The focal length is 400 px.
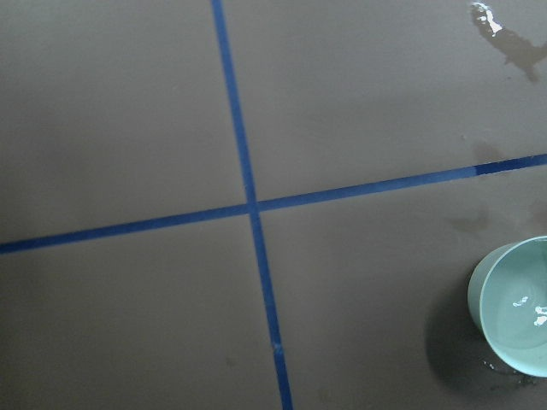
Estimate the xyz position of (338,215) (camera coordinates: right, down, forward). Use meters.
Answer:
(0.060, 0.008, 0.368)

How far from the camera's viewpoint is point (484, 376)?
372 millimetres

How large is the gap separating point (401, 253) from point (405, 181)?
2.63 inches

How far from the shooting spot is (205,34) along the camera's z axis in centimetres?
36.4

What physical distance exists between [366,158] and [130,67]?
232 mm

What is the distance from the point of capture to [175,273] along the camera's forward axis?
365mm

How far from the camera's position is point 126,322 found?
0.365 metres

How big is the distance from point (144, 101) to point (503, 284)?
37.2 centimetres

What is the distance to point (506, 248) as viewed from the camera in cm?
35.1

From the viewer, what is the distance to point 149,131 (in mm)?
364

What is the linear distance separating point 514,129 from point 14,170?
462mm

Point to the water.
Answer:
[522, 309]

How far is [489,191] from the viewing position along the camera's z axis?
1.215ft

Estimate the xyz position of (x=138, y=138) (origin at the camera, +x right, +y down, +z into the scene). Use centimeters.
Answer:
(-12.4, -6.3, 36.4)

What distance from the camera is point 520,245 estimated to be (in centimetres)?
36.4
